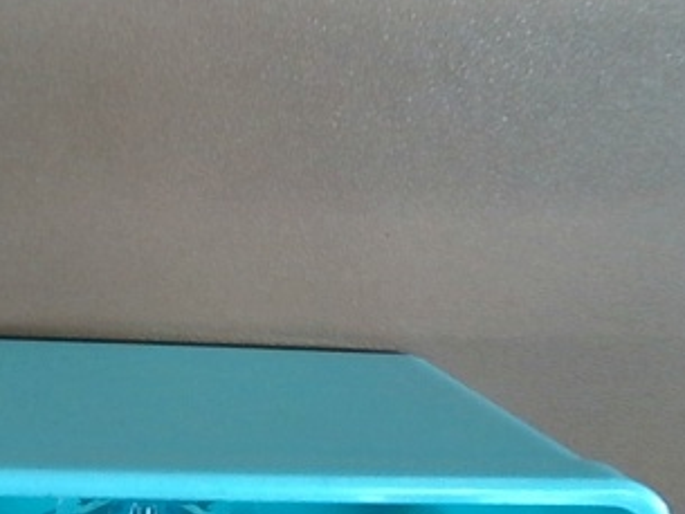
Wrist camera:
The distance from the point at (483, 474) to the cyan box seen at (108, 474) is 2 inches.
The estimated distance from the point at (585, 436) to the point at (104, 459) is 5 inches.
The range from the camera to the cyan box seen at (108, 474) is 4 inches.
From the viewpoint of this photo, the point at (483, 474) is 4 inches away.
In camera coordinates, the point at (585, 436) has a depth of 7 inches.
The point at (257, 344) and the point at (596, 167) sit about 3 inches from each other.
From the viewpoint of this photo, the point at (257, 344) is 7 inches away.
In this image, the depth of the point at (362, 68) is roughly 6 inches.
